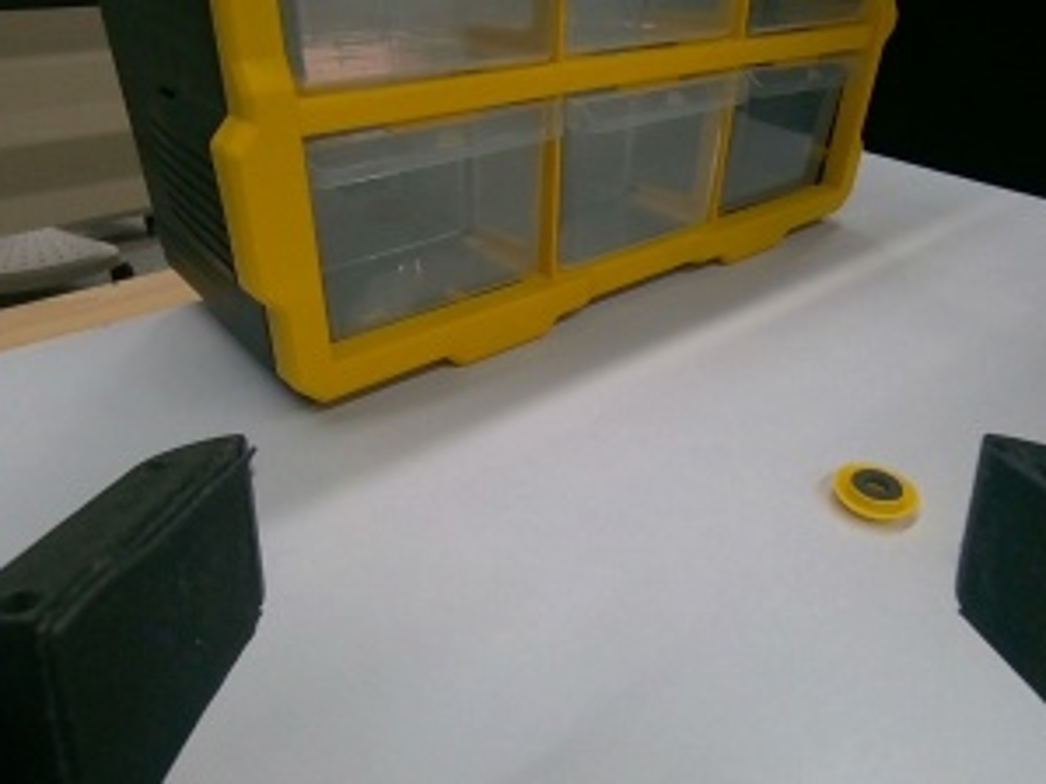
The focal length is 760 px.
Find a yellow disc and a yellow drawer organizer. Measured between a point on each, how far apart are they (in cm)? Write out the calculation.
Yellow disc: pixel (876, 495), depth ≈ 26.7 cm
Yellow drawer organizer: pixel (435, 166), depth ≈ 30.1 cm
Offset across the image ≈ 20.4 cm
Depth offset = 30.1 − 26.7 = 3.4 cm
Total distance = √(offset across the image² + depth offset²) = √(20.4² + 3.4²) = 20.7 cm
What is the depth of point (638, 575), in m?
0.241
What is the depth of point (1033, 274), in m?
0.442
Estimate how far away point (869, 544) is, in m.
0.255
